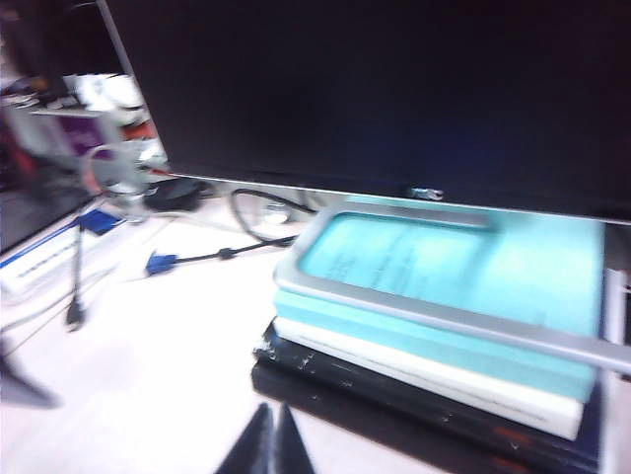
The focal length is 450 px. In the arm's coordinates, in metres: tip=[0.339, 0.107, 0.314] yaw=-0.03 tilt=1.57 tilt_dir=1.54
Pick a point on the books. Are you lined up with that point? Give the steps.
Books: pixel (440, 340)
Where the gripper would land if lowered straight down: below the picture
Offset right in the picture ≈ 0.070 m
Offset up in the picture ≈ 0.188 m
Picture right, in the arm's axes = (cos(yaw), sin(yaw)) = (cos(-0.03), sin(-0.03)) = (1.000, -0.030)
Picture up, in the arm's axes = (-sin(yaw), cos(yaw)) = (0.030, 1.000)
Move = offset right × picture right + offset up × picture up = 0.070 × (1.000, -0.030) + 0.188 × (0.030, 1.000) = (0.076, 0.186) m
New position = tip + move = (0.339, 0.107) + (0.076, 0.186) = (0.415, 0.293) m
Length of the move = √(0.076² + 0.186²) = 0.201 m
Lined up (within 0.02 m)? 0.201 ≥ 0.02, so no
